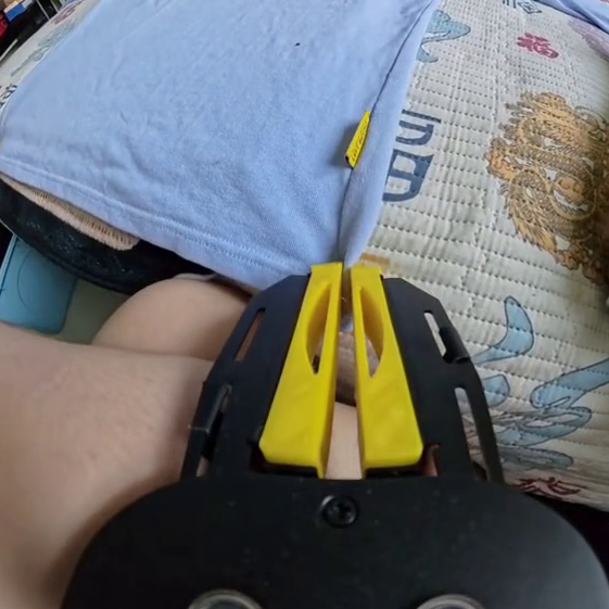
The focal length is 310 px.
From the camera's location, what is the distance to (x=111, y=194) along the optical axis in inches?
15.60

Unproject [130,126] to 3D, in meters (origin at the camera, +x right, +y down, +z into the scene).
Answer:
(-0.281, -0.270, 0.392)

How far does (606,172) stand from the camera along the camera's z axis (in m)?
0.30

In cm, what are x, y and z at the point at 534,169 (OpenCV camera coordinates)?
(31.0, -18.2, 31.5)

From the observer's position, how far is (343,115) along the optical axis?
351 millimetres

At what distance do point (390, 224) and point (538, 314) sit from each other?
0.699 feet

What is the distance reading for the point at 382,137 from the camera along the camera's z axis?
0.34 metres

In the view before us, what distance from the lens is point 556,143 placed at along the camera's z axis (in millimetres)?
313

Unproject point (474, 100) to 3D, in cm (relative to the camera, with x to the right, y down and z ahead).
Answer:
(25.0, -30.7, 35.1)

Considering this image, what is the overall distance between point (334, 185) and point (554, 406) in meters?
0.39

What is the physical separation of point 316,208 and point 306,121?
0.13 metres

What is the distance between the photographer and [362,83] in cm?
35.8

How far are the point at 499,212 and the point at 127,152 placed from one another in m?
0.53

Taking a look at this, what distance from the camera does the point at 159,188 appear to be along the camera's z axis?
373 mm

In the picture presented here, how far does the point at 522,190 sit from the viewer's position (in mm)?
313

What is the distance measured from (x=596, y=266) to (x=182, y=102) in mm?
636

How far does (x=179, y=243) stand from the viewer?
0.37 m

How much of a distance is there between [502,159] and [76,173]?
2.180 ft
